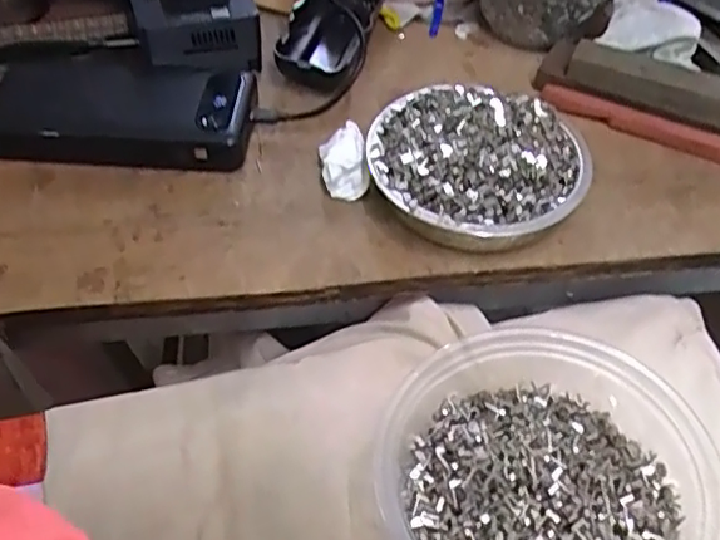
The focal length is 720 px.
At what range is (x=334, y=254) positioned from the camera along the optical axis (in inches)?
15.27

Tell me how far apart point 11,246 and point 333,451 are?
0.690ft

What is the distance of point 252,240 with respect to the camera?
0.391 meters

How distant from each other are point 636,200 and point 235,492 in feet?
0.903

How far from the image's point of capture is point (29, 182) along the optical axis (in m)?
0.421

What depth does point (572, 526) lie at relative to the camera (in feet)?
0.948

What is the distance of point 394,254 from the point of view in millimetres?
387

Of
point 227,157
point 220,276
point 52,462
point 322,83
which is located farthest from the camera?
point 322,83

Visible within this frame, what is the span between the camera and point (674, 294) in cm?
43.4

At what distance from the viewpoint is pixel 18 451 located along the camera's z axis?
360 millimetres

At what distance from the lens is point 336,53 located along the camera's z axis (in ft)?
1.614

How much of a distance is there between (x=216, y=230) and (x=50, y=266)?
0.287 ft

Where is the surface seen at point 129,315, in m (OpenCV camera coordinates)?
(-0.121, 0.024, 0.376)

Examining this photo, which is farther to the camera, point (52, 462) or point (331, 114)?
point (331, 114)

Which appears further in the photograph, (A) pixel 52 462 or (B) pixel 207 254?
(B) pixel 207 254

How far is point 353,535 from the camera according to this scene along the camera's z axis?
31.1 cm

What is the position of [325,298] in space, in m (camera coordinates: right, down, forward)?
(-0.018, 0.015, 0.375)

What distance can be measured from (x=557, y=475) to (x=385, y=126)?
0.687 feet

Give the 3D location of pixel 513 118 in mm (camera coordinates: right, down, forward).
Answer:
(88, -86, 409)

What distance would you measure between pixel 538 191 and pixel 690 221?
89 mm

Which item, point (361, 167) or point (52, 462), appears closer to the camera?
point (52, 462)

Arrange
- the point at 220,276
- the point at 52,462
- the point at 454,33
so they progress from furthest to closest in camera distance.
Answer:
the point at 454,33, the point at 220,276, the point at 52,462

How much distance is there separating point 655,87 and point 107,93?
0.341 m
